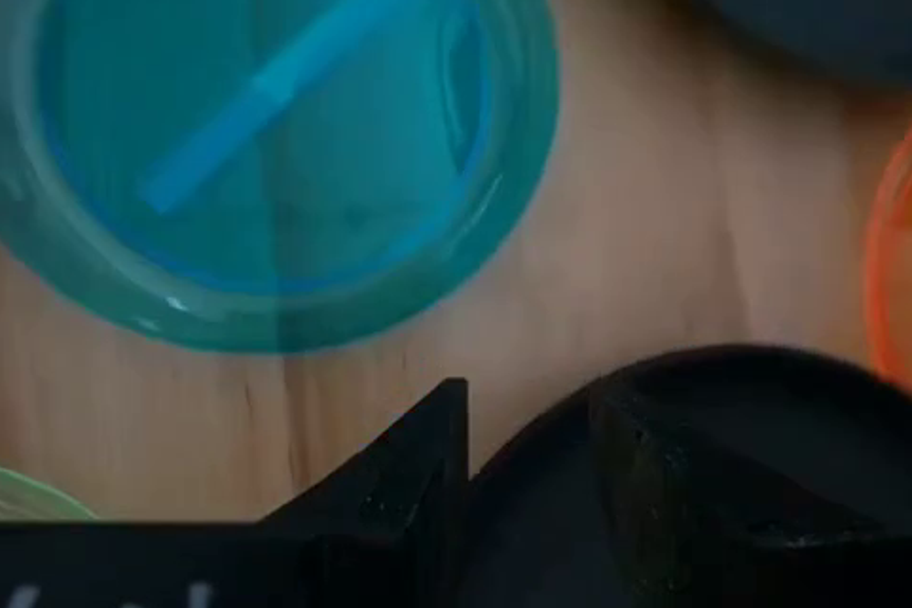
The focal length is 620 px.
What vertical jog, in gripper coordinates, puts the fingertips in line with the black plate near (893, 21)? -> Shift 0.076m up.
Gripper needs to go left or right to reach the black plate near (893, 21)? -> It's right for the black plate near (893, 21).
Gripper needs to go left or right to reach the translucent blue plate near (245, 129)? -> It's left for the translucent blue plate near (245, 129).
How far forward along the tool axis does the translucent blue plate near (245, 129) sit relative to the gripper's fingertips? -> 0.078m or so.
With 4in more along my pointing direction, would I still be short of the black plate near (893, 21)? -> yes
